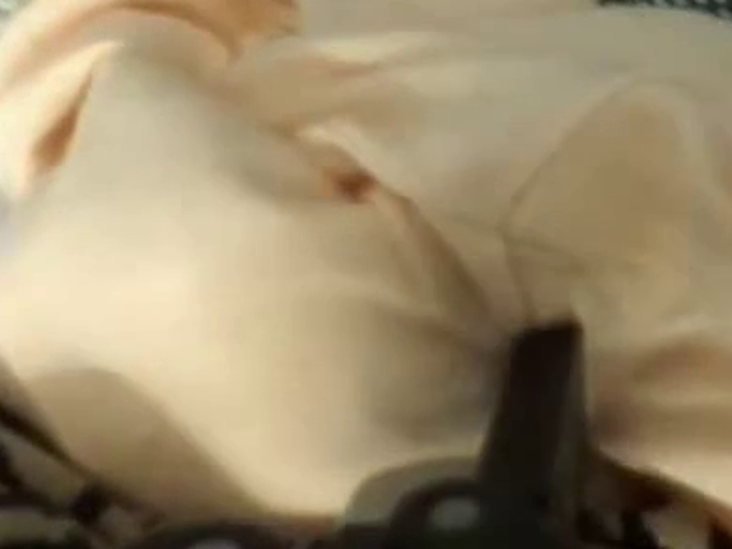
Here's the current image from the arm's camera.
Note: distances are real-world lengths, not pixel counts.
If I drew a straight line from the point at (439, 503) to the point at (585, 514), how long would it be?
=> 3.8 cm
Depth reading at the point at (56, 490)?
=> 15.9 cm
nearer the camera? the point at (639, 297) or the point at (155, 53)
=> the point at (639, 297)
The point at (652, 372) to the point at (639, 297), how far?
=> 0.9 cm
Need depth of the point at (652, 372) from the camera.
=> 14.9 cm
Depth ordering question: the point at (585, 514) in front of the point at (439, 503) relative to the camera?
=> no
